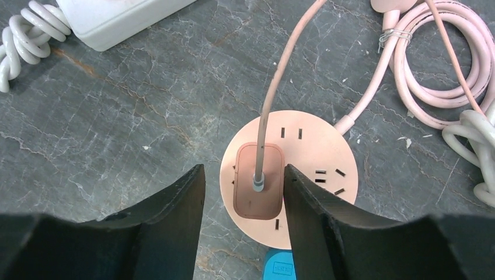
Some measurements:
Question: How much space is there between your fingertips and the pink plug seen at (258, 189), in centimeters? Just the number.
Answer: 1.8

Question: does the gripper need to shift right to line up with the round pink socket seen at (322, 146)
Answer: yep

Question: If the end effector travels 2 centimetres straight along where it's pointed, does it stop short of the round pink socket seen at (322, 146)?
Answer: yep

